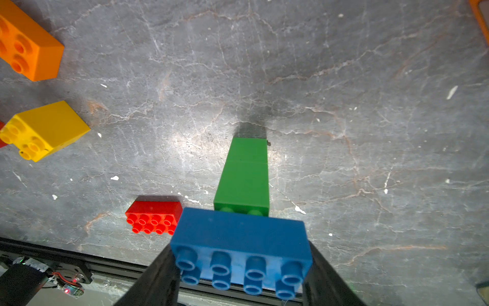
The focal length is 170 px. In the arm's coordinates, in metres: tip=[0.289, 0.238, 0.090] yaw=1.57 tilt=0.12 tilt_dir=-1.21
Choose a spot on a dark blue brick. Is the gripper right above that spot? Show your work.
Dark blue brick: pixel (238, 233)
Spot straight below the gripper: (240, 250)
Error right in the image ~ -0.001 m
Error up in the image ~ 0.019 m
Image right, in the arm's axes = (cos(yaw), sin(yaw)) = (cos(1.57), sin(1.57)) = (0.001, 1.000)
Image up, in the arm's axes = (-sin(yaw), cos(yaw)) = (-1.000, 0.001)
Move = error right * image right + error up * image up = -0.001 * (0.001, 1.000) + 0.019 * (-1.000, 0.001) = (-0.019, -0.001) m
New position = tip + move = (0.289, 0.238) + (-0.019, -0.001) = (0.270, 0.237) m
Distance to move = sqrt((-0.019)**2 + (-0.001)**2) = 0.019 m
Lined up (within 0.02 m)? 0.019 < 0.02, so yes
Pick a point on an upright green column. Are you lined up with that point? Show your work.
Upright green column: pixel (244, 180)
Spot straight below the gripper: (240, 250)
Error right in the image ~ -0.001 m
Error up in the image ~ 0.022 m
Image right, in the arm's axes = (cos(yaw), sin(yaw)) = (cos(1.57), sin(1.57)) = (0.001, 1.000)
Image up, in the arm's axes = (-sin(yaw), cos(yaw)) = (-1.000, 0.001)
Move = error right * image right + error up * image up = -0.001 * (0.001, 1.000) + 0.022 * (-1.000, 0.001) = (-0.022, -0.001) m
New position = tip + move = (0.289, 0.238) + (-0.022, -0.001) = (0.267, 0.237) m
Distance to move = sqrt((-0.022)**2 + (-0.001)**2) = 0.022 m
Lined up (within 0.02 m)? 0.022 >= 0.02, so no
